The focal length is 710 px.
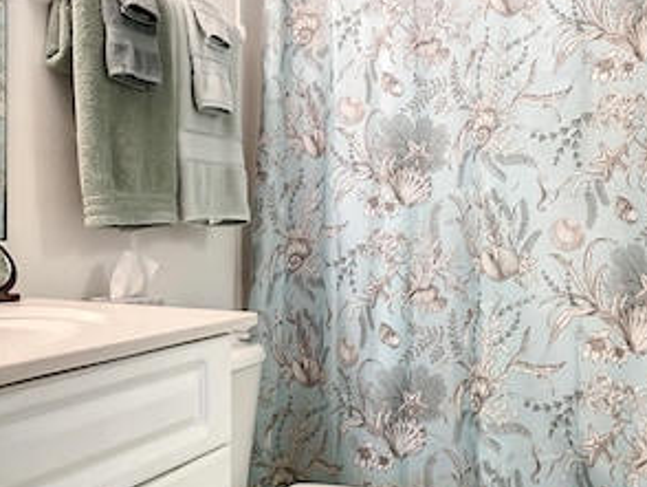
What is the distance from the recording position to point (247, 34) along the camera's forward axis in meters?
2.06

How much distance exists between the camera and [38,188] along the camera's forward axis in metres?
1.41

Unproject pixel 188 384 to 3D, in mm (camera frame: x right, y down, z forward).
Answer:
(-188, 195, 983)

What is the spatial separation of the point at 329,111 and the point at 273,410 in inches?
32.6

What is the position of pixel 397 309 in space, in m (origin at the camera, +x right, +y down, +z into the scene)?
(0.18, 0.17, 1.79)

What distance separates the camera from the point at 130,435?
2.87 feet

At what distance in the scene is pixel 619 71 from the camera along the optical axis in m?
1.55

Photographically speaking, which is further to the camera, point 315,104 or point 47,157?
point 315,104

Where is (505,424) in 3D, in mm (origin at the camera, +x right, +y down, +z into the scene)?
(418, 416, 1655)

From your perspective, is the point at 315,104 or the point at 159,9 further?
the point at 315,104

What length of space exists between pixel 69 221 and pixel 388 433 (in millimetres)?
933

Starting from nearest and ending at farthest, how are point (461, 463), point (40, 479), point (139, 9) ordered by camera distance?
point (40, 479)
point (139, 9)
point (461, 463)

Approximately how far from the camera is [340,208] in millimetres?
1849

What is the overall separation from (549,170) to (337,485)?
93cm

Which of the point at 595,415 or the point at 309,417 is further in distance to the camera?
the point at 309,417

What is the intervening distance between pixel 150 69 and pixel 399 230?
72 centimetres

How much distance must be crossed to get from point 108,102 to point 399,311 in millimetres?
860

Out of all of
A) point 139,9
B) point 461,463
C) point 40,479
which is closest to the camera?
point 40,479

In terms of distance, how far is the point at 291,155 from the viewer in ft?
6.41

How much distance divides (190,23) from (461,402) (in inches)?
43.4

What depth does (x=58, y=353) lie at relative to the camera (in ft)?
2.48

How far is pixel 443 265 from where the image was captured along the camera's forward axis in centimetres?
176

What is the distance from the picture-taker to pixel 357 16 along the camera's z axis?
1841 mm
